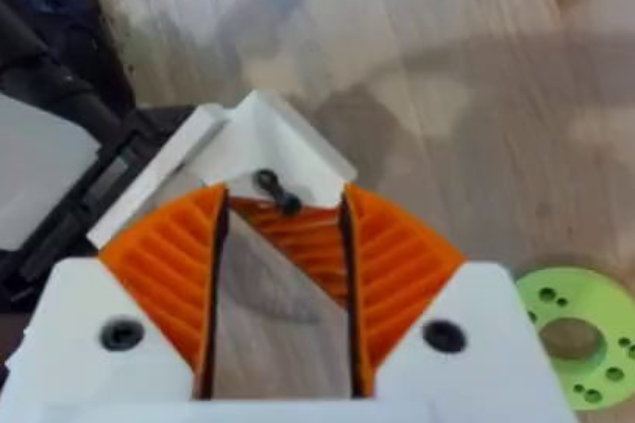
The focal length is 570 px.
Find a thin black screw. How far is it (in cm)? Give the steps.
Position in the image: (266, 178)
Endpoints: (257, 171), (297, 213)
Size in pixels = √((297 - 257)² + (213 - 171)²) = 58 px
Actual size ≈ 2.2 cm
Distance = focal length · actual size / size in pixels = 570 · 2.2 / 58 = 21.6 cm
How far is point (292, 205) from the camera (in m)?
0.213
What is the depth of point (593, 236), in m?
0.342
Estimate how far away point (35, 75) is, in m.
0.244
